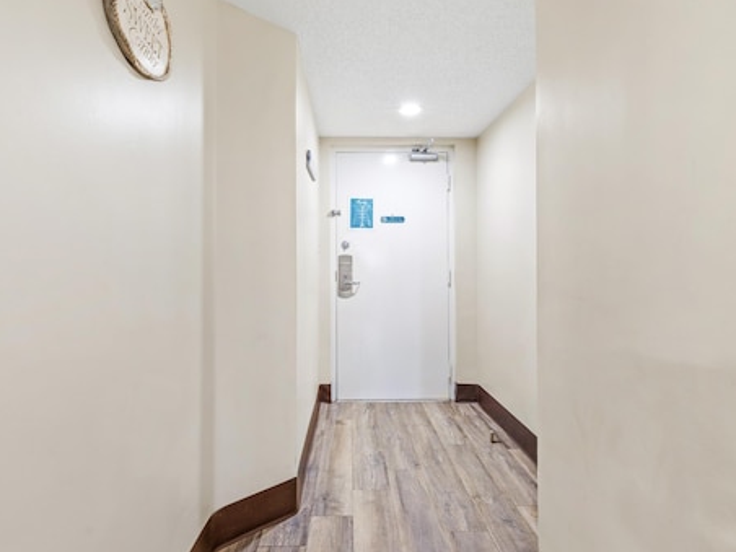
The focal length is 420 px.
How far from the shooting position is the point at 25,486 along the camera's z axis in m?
0.73

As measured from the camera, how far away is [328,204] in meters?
3.69

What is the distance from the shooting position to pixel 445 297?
3816 mm

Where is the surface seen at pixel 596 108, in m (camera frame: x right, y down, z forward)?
(0.56, -0.41, 1.06)

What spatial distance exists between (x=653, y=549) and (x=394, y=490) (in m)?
1.57

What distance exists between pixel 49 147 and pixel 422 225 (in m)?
3.21

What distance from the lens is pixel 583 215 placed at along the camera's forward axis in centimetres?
113

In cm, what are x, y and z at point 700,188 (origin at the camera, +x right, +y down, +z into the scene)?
(56, -15, 73)

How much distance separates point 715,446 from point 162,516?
4.59 feet

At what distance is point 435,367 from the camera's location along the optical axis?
3.79 meters

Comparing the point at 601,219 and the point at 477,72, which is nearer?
the point at 601,219

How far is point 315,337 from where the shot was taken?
3.09 m

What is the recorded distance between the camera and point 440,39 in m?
2.14

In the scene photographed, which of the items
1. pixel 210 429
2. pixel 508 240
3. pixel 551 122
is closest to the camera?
pixel 551 122

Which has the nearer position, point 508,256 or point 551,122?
point 551,122

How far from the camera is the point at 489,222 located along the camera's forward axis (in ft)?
11.4

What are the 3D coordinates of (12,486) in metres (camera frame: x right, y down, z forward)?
(-0.60, 0.35, 0.70)

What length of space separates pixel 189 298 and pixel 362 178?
2503mm

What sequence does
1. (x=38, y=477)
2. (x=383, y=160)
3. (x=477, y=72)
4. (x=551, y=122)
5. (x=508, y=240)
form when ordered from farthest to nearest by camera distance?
(x=383, y=160) > (x=508, y=240) > (x=477, y=72) > (x=551, y=122) > (x=38, y=477)

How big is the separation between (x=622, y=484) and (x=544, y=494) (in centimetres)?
47

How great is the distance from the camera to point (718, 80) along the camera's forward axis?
27.1 inches

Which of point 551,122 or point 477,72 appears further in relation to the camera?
point 477,72

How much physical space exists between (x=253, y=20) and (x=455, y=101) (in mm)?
1527
